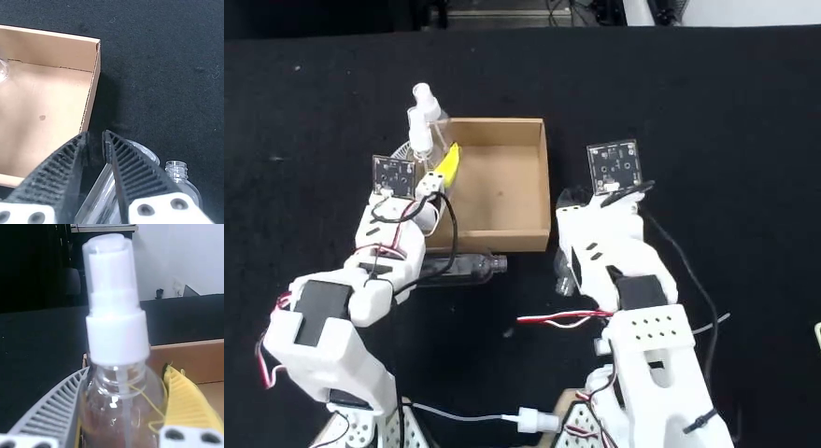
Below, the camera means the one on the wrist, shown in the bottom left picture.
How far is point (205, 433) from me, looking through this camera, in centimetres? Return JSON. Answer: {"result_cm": 7.4}
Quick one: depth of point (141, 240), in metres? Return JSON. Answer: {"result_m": 1.611}
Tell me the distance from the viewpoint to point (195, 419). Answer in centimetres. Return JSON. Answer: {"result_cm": 8.3}
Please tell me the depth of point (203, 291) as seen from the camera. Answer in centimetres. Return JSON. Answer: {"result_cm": 118.9}
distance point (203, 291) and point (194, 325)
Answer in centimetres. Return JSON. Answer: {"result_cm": 97.7}
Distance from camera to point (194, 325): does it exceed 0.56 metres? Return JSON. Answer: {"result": false}
